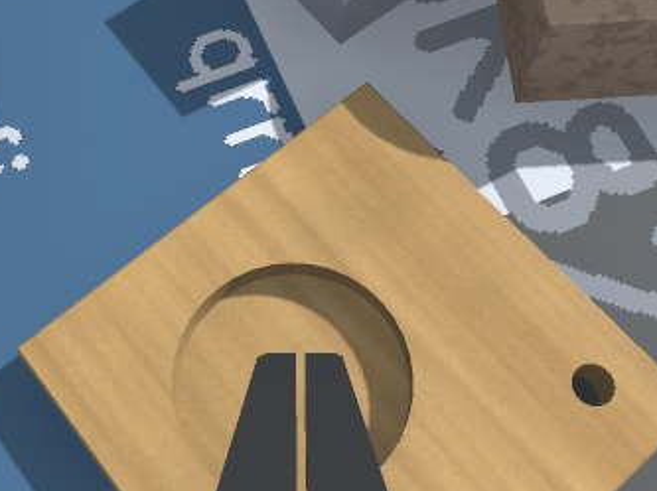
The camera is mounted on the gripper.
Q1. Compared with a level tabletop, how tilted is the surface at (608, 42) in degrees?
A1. 90

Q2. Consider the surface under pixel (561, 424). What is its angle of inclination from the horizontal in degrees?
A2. 0

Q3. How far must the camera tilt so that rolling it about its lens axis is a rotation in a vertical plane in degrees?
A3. 70

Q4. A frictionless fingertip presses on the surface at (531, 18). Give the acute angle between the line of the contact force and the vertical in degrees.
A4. 90

